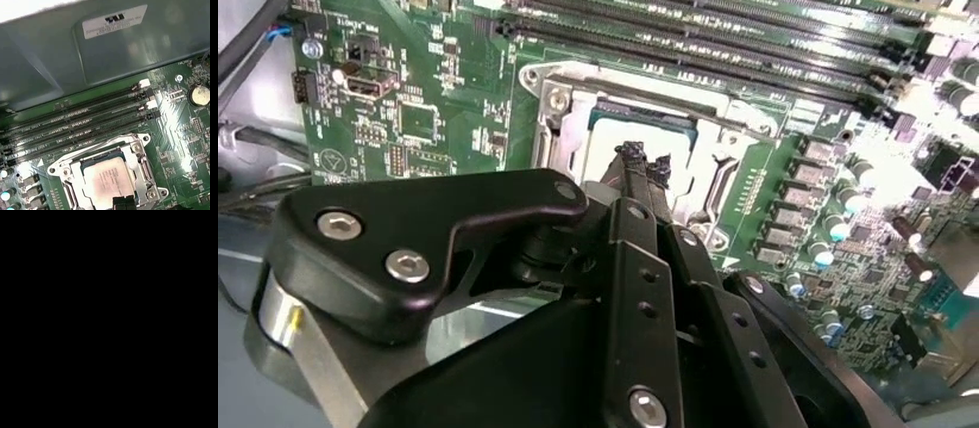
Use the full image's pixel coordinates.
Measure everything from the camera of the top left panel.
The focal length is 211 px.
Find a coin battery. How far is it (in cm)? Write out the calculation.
Pixel: (200, 94)
Endpoints: (199, 83), (199, 106)
Apparent size = 106 - 83 = 23 px
Real size ≈ 2.2 cm
Distance = focal length × real size / apparent size = 211 × 2.2 / 23 = 20.2 cm
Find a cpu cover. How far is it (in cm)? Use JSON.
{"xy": [144, 171], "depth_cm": 19.9}
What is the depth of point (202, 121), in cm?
21.1
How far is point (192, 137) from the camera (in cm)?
21.0
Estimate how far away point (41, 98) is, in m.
0.189
